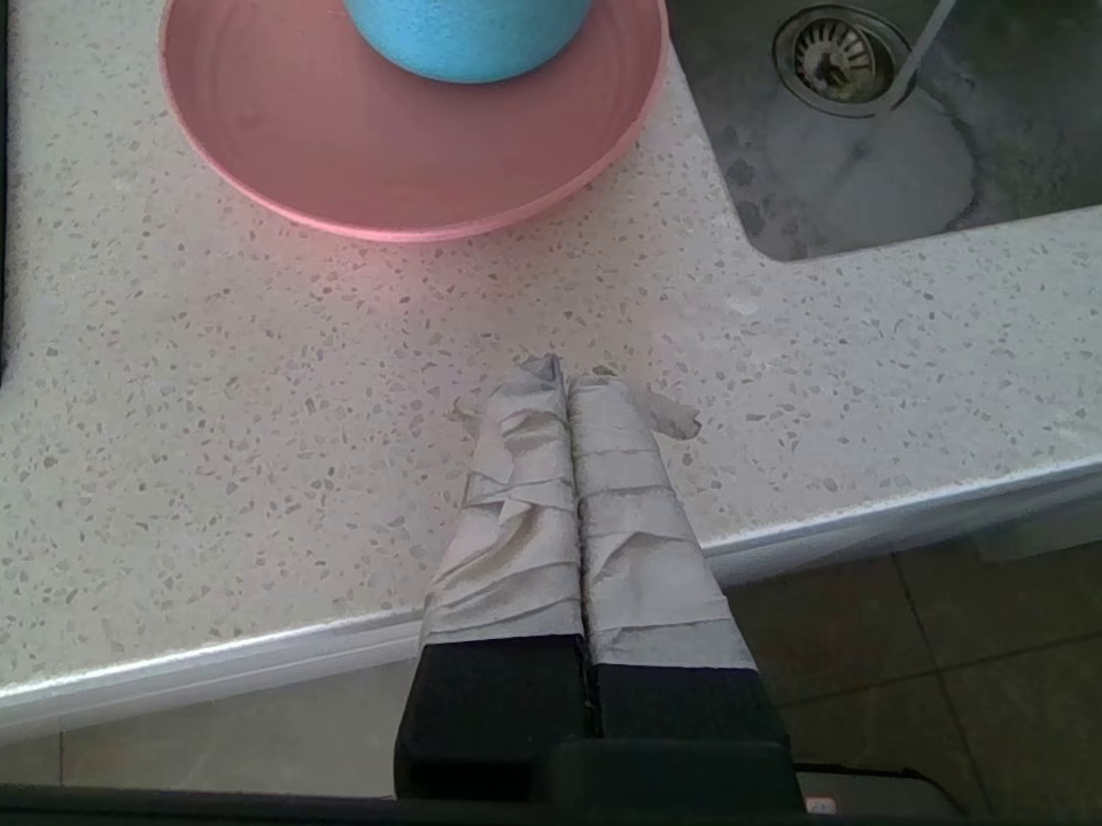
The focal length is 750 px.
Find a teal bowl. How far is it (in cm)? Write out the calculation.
Pixel: (464, 41)
Edges: (366, 41), (568, 41)
Size in pixels = 568 - 366 = 202 px
Real size ≈ 7.9 cm
Depth = focal length * real size / size in pixels = 750 * 7.9 / 202 = 29.3 cm
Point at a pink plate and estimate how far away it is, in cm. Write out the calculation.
Pixel: (393, 156)
Edges: (179, 120), (643, 120)
Size in pixels = 643 - 179 = 464 px
Real size ≈ 16.4 cm
Depth = focal length * real size / size in pixels = 750 * 16.4 / 464 = 26.5 cm
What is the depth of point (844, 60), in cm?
32.0
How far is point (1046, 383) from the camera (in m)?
0.271
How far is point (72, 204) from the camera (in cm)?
29.1
